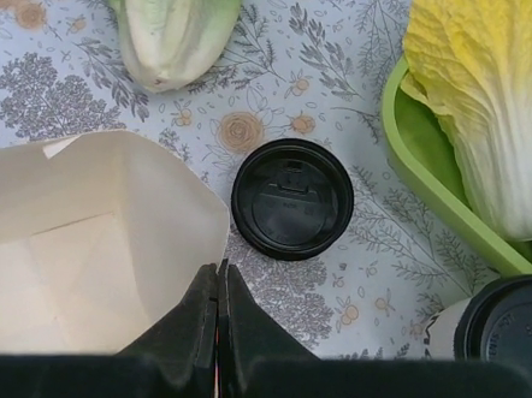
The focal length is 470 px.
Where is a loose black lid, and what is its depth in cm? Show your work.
Position in the image: (293, 197)
Edges: (248, 242), (334, 156)
Apparent span = sqrt((334 - 248)^2 + (242 - 156)^2) = 122 px
Physical span ≈ 9.8 cm
Distance = focal length * physical span / apparent span = 470 * 9.8 / 122 = 37.8 cm
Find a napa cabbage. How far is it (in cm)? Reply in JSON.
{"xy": [489, 78], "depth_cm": 31.1}
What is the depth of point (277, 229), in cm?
36.5
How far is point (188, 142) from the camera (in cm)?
41.9
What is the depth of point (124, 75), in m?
0.438
